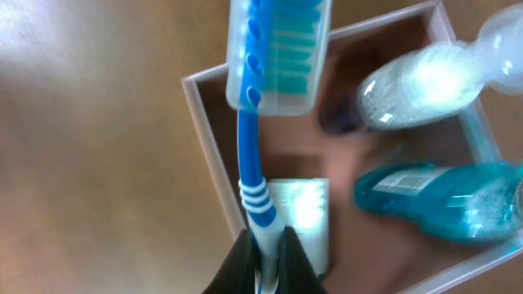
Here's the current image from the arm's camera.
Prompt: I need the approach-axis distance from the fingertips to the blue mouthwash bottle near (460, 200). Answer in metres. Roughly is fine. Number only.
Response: 0.05

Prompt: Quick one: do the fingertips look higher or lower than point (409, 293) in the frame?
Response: higher

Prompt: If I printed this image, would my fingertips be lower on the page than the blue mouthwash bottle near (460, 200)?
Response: yes

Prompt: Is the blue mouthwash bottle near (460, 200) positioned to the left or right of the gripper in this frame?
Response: right

